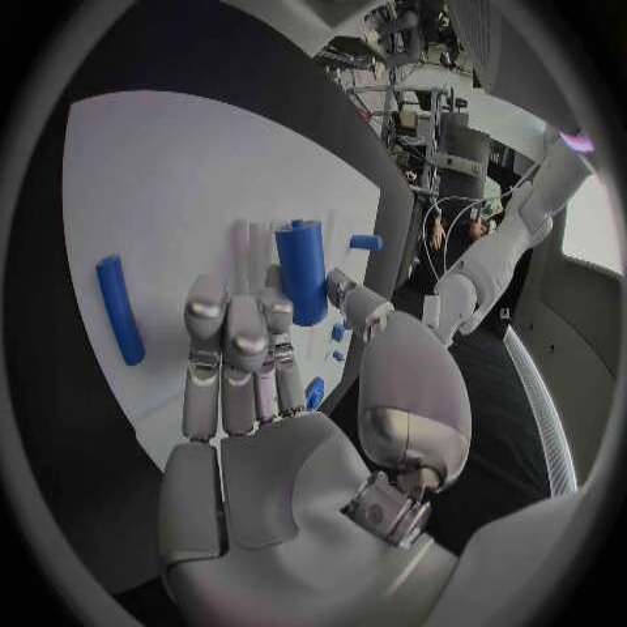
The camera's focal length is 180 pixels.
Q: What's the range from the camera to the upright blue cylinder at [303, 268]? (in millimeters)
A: 117 mm.
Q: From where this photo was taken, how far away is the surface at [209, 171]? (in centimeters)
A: 8.7 cm.
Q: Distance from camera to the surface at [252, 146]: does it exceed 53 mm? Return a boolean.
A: True
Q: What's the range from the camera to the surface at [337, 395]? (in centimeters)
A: 51.7 cm.
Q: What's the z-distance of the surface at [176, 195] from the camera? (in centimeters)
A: 7.8 cm.
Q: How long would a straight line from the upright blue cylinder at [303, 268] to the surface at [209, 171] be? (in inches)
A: 3.2 in.
